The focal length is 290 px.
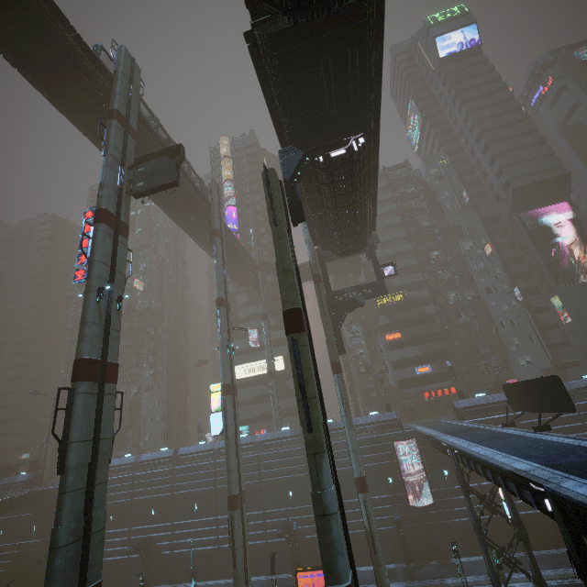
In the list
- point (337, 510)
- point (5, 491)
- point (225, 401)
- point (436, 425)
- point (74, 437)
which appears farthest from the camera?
point (5, 491)

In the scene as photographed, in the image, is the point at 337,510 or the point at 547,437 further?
the point at 547,437

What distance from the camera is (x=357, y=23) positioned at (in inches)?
471

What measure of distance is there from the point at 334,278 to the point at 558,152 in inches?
2727

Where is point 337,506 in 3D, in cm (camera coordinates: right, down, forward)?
(152, 728, 1002)

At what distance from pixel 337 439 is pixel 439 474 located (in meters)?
11.5

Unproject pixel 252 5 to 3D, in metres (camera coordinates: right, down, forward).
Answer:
(-1.62, -11.45, 11.65)

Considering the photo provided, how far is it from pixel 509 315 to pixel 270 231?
4647cm

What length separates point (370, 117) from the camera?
1600 cm

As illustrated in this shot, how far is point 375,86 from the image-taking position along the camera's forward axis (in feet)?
50.0

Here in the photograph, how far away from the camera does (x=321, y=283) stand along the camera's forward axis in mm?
29594

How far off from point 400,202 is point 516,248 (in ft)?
72.6

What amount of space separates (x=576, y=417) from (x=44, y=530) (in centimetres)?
6722

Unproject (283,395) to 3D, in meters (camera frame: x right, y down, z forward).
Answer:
(-1.69, 17.94, 51.50)

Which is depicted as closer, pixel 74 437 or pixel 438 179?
pixel 74 437

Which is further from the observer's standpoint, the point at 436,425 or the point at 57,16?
the point at 436,425

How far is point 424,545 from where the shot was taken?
30359 millimetres

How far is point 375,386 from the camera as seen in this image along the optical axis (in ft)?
154

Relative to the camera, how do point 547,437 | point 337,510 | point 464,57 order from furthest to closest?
point 464,57, point 547,437, point 337,510

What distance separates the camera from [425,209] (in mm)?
55531

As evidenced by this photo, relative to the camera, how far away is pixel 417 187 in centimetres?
5722

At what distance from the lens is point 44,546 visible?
39.0 meters

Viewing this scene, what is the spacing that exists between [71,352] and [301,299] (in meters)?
74.5
